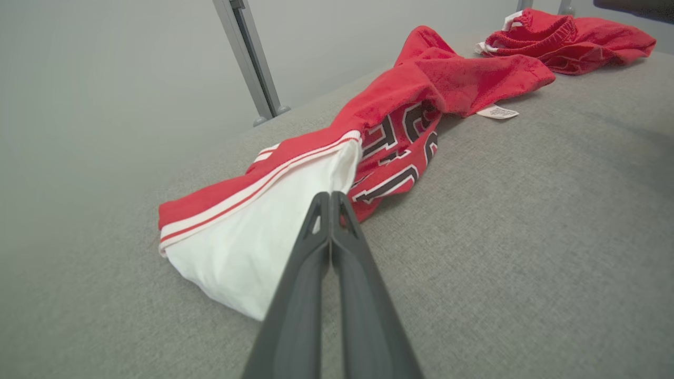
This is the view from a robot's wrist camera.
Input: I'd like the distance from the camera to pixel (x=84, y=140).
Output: Around 18.8in
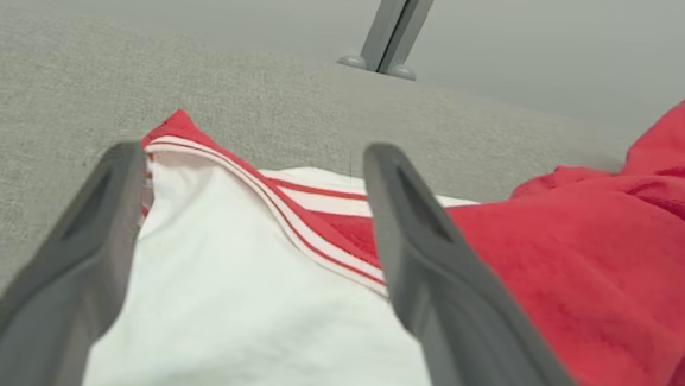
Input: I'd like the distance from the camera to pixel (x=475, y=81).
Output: Around 31.5in
